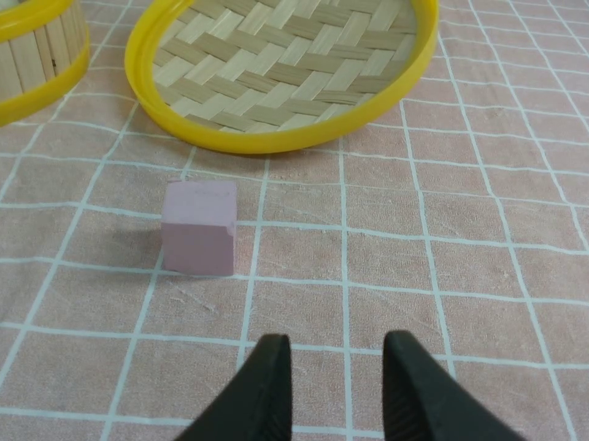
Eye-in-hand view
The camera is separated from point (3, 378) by 23.6 centimetres.
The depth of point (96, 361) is 24.5 centimetres.
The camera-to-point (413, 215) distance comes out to 33.1 centimetres.
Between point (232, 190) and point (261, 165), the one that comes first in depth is point (232, 190).
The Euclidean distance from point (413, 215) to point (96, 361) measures 19.1 centimetres.
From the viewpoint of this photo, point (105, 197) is 32.3 centimetres away.
